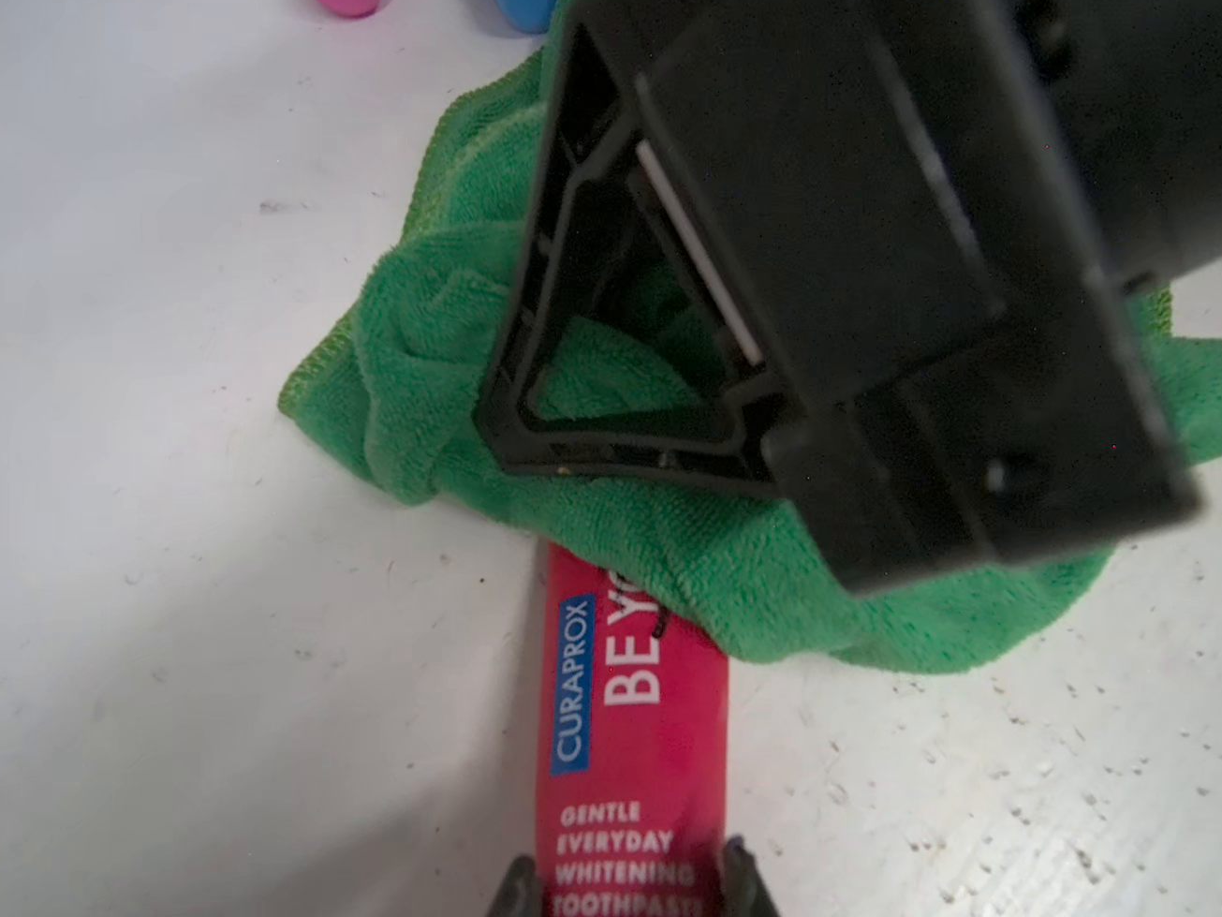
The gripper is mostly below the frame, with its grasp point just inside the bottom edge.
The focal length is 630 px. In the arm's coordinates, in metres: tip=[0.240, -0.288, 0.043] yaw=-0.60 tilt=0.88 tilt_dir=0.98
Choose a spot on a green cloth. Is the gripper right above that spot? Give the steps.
Green cloth: at (694, 555)
Spot straight below the gripper: (620, 882)
Error right in the image ≈ 0.012 m
Error up in the image ≈ 0.046 m
Image right, in the arm's axes = (cos(yaw), sin(yaw)) = (cos(-0.60), sin(-0.60)) = (0.825, -0.565)
Image up, in the arm's axes = (-sin(yaw), cos(yaw)) = (0.565, 0.825)
Move = error right × image right + error up × image up = 0.012 × (0.825, -0.565) + 0.046 × (0.565, 0.825) = (0.036, 0.031) m
New position = tip + move = (0.240, -0.288) + (0.036, 0.031) = (0.276, -0.257) m
Length of the move = √(0.036² + 0.031²) = 0.048 m
Lined up (within 0.02 m)? 0.048 ≥ 0.02, so no
